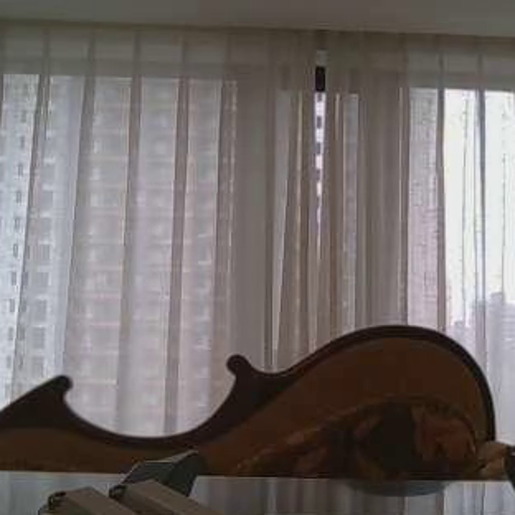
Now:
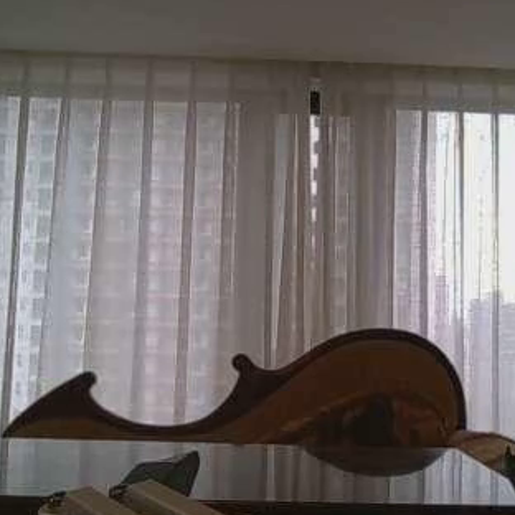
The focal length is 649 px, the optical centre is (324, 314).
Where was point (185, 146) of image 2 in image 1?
[177, 128]
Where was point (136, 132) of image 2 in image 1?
[122, 113]
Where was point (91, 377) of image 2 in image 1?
[66, 381]
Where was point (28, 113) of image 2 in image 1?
[3, 90]
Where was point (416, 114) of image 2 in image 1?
[432, 91]
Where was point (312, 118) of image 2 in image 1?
[317, 96]
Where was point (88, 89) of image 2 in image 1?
[69, 65]
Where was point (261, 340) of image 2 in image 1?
[261, 342]
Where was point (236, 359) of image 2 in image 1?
[232, 360]
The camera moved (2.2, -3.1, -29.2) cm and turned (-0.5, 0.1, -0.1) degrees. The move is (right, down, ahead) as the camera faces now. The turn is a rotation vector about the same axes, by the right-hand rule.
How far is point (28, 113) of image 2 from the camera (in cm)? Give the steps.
Same point in image 1: (3, 90)
Lens distortion: small
Corrected for the turn = (3, 90) rotated by (0.5, -0.1, 0.1) degrees = (1, 83)
Parallax in y = 83 - 113 = -30 px
Pixels from centre = 83 - 314 = -231 px
Depth = (focal length × move down - pixels from centre × move ahead) / parallax = (649 × (-3.1) - (-231) × (-29.2)) / (-30) = (-2011.9 - 6745.2) / (-30) = -8757.1 / (-30) = 291.9 cm
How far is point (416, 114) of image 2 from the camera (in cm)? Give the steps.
Same point in image 1: (432, 91)
Lens distortion: small
Corrected for the turn = (432, 91) rotated by (0.5, -0.1, 0.1) degrees = (432, 85)
Parallax in y = 85 - 114 = -29 px
Pixels from centre = 85 - 314 = -229 px
Depth = (focal length × move down - pixels from centre × move ahead) / parallax = (649 × (-3.1) - (-229) × (-29.2)) / (-29) = (-2011.9 - 6686.8) / (-29) = -8698.7 / (-29) = 300.0 cm
